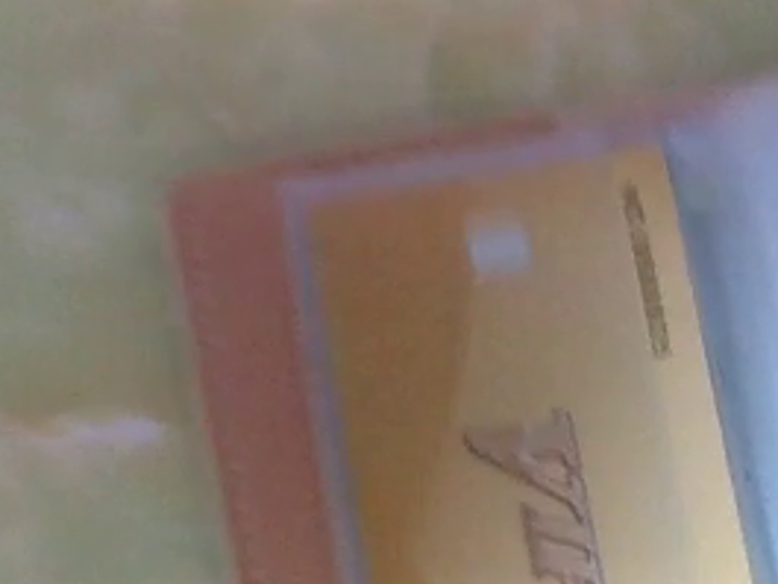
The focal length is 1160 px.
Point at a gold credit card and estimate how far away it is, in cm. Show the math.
Location: (556, 582)
Edge pixels: (356, 518), (721, 443)
Span in the image = √((721 − 356)² + (518 − 443)²) = 373 px
True span ≈ 5.4 cm
Distance = focal length × true span ÷ span in the image = 1160 × 5.4 ÷ 373 = 16.8 cm
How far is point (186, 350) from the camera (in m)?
0.166
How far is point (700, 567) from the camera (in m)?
0.164
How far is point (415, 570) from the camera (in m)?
0.159
